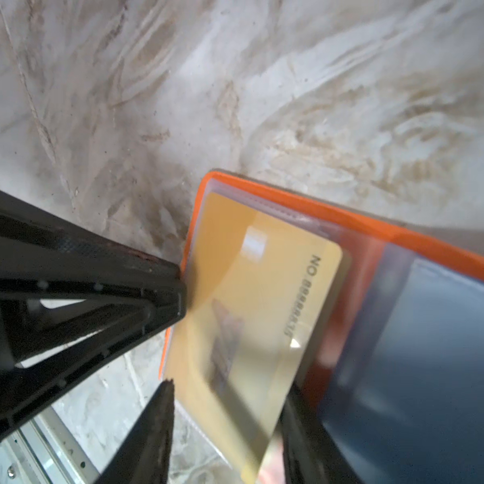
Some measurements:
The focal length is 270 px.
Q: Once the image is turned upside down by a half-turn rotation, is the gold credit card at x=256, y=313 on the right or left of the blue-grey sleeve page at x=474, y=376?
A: right
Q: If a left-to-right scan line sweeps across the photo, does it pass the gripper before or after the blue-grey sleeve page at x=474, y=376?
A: before
